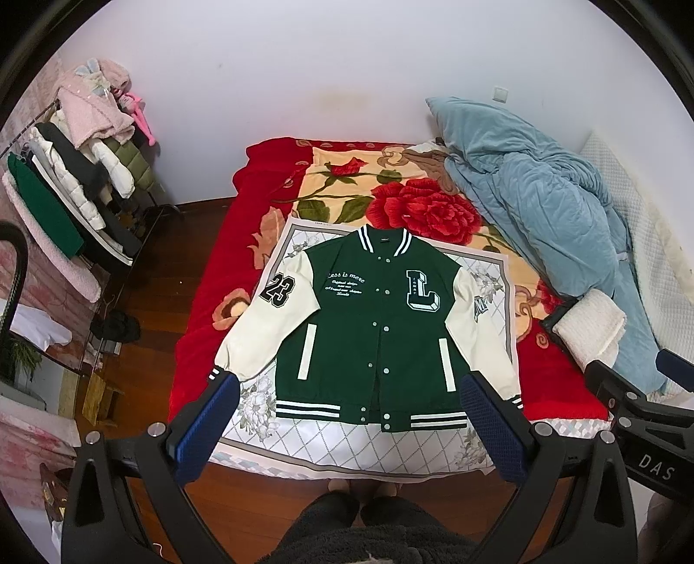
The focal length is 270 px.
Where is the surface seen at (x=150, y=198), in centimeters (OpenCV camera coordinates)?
(-148.2, -71.8, 146.3)

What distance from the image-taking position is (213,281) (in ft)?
2.622

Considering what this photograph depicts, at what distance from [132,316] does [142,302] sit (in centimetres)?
11.3

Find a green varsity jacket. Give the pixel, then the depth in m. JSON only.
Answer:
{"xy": [369, 321], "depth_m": 0.748}

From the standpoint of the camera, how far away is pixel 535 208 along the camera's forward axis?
2.430 feet

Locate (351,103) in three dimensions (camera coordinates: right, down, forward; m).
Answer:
(0.009, -0.940, 1.048)

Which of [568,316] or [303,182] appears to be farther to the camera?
[303,182]

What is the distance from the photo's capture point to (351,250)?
86.8cm

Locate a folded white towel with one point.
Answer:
(590, 329)

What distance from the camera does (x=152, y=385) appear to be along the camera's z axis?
1.042 meters

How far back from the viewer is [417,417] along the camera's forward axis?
1.977ft

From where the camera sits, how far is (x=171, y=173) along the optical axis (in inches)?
53.45

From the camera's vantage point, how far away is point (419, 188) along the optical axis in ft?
3.410

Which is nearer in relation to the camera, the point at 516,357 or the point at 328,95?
the point at 516,357

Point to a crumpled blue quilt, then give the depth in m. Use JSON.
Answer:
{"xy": [541, 200], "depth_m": 0.724}

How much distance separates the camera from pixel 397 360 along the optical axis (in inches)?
27.08

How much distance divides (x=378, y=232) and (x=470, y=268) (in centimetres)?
35.2

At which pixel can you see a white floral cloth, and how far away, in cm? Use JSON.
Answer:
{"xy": [347, 442], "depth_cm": 58.4}

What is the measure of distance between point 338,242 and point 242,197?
0.493 m

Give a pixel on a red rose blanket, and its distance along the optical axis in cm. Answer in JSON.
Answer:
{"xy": [416, 203], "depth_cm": 99.0}

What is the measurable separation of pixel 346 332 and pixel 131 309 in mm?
1453

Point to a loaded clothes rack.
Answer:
(78, 182)
